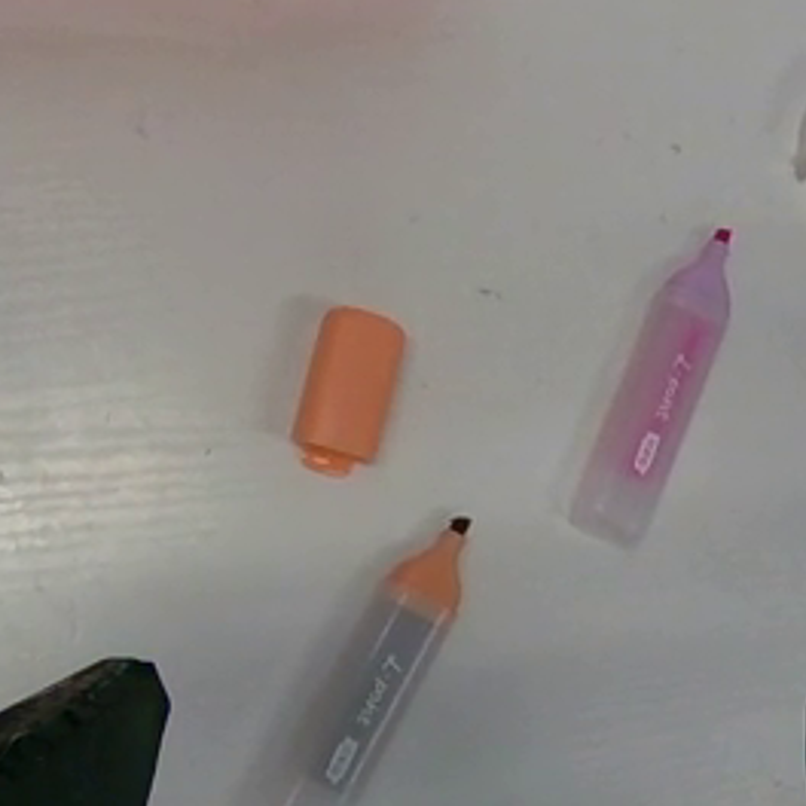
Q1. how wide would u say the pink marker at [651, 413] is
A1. Approx. 0.022 m

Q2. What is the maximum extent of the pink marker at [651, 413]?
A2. Approx. 0.101 m

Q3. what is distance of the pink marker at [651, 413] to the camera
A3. Approx. 0.357 m

